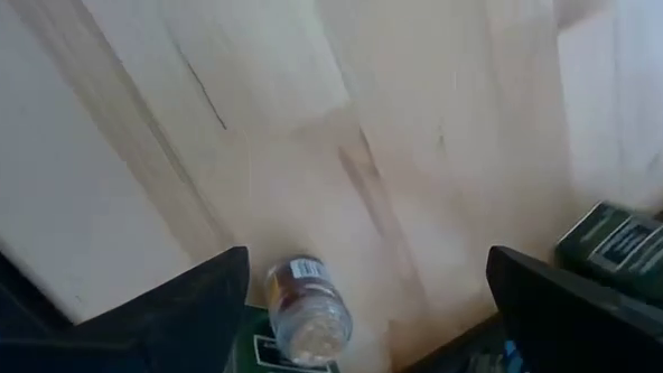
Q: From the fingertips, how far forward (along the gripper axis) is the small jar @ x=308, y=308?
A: 2.3 inches.
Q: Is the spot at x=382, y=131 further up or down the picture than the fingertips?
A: Up.
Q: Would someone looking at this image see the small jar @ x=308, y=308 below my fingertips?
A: Yes.
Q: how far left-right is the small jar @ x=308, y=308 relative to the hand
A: 1.1 inches to the left.
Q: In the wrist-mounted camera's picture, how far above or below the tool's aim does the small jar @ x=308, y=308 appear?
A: 2.4 inches down.
